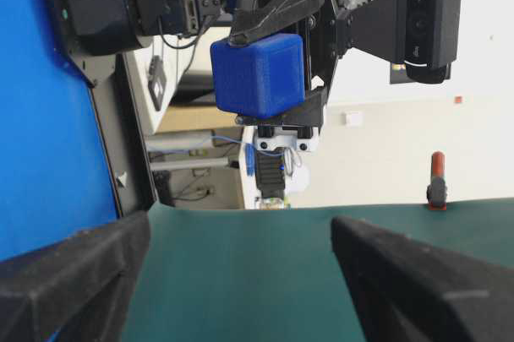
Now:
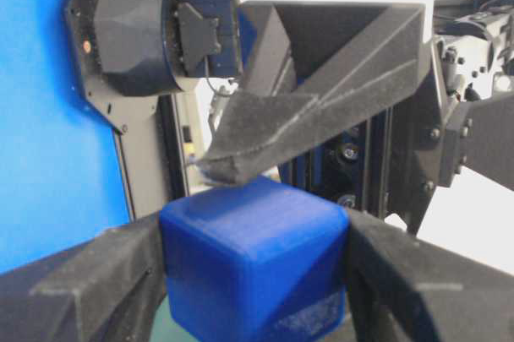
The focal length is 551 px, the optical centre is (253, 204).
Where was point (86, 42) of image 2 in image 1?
[64, 10]
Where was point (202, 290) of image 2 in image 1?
[235, 86]
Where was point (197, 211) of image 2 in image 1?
[228, 49]
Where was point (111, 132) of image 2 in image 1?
[85, 85]
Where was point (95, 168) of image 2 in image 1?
[77, 115]
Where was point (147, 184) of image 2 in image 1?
[113, 133]
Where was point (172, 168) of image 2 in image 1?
[129, 121]
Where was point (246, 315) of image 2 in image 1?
[260, 88]
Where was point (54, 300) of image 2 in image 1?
on the gripper
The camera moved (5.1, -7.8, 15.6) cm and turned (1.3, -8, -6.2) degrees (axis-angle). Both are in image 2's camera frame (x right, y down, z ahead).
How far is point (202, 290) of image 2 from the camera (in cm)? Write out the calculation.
Match in image 1: (235, 86)
Lens distortion: small
With the camera's turn undone = (235, 86) rotated by (-1.3, 8, 6.2) degrees = (324, 101)
Disparity in y = 101 - 290 = -189 px
Pixels from centre = 101 - 204 = -103 px
Depth = (focal length * move down - pixels from centre * move ahead) / disparity = (551 * (-7.8) - (-103) * 15.6) / (-189) = (-4297.8 - (-1606.8)) / (-189) = -2691 / (-189) = 14.2 cm
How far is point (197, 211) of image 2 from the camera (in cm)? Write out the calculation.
Match in image 1: (228, 49)
Lens distortion: small
With the camera's turn undone = (228, 49) rotated by (-1.3, 8, 6.2) degrees = (321, 64)
Disparity in y = 64 - 211 = -147 px
Pixels from centre = 64 - 204 = -140 px
Depth = (focal length * move down - pixels from centre * move ahead) / disparity = (551 * (-7.8) - (-140) * 15.6) / (-147) = (-4297.8 - (-2184)) / (-147) = -2113.8 / (-147) = 14.4 cm
